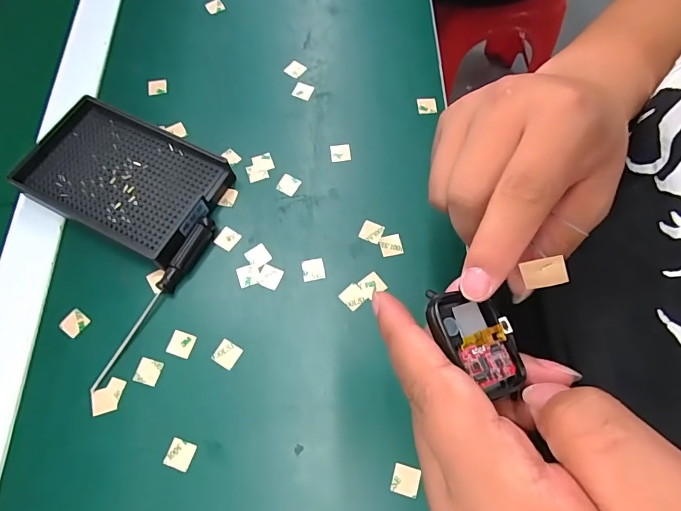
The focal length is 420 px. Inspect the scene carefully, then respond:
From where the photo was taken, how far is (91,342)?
0.919 feet

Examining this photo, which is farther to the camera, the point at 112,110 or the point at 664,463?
the point at 112,110

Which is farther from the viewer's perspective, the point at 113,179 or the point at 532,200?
the point at 113,179

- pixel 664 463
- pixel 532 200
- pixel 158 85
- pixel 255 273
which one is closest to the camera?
pixel 664 463

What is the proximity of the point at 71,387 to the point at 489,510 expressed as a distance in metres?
0.26

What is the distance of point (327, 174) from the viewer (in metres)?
0.33

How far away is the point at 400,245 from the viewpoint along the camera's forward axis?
0.30 m

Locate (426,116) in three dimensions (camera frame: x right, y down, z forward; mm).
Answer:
(71, -115, 346)

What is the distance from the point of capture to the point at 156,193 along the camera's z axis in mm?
308

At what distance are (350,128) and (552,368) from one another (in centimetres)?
24.4

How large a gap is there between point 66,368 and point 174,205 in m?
0.13

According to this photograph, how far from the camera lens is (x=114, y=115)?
1.088ft

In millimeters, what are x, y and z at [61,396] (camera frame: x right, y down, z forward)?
(-178, 90, 267)

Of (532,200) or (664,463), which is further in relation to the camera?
(532,200)

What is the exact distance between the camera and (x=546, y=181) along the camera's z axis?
0.520ft

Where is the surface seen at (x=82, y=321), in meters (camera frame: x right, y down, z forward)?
(-0.176, 0.045, 0.285)

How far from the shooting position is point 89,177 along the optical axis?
1.026 feet

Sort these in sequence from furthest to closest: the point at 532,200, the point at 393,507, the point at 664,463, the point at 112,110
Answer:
the point at 112,110 > the point at 393,507 > the point at 532,200 > the point at 664,463

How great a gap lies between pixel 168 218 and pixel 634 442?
0.938 ft

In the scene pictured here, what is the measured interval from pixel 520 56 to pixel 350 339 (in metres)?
1.27

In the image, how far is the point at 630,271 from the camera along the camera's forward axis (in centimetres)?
24.3

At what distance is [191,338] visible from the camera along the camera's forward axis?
0.917 feet

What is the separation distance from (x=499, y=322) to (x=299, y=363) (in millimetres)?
141
